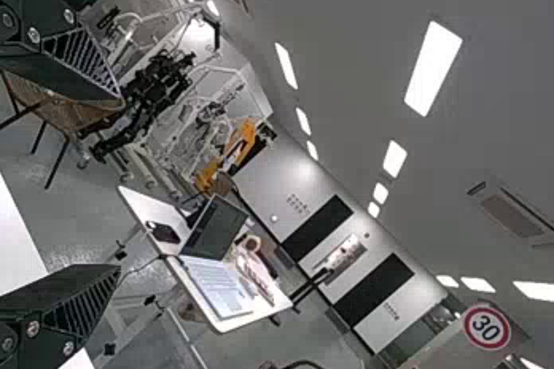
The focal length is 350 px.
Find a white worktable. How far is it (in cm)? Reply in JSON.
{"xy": [150, 209], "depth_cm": 126.0}
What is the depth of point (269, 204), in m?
8.459
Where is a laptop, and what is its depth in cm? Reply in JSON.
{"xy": [222, 217], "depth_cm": 123.3}
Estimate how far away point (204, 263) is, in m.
1.240
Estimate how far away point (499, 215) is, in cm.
368.4
